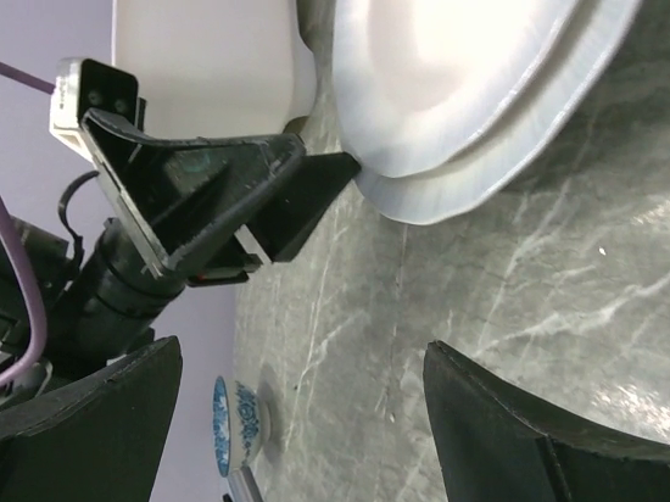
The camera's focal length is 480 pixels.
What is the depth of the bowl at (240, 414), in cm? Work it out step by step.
True span ≈ 9.2 cm
Edges: (241, 384), (241, 466)
Apparent span = 466 − 384 = 82 px
Distance from the camera = focal length × true span ÷ apparent span = 480 × 9.2 ÷ 82 = 53.9 cm
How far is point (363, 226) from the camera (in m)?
0.345
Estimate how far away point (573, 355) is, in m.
0.179
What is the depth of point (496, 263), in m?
0.217
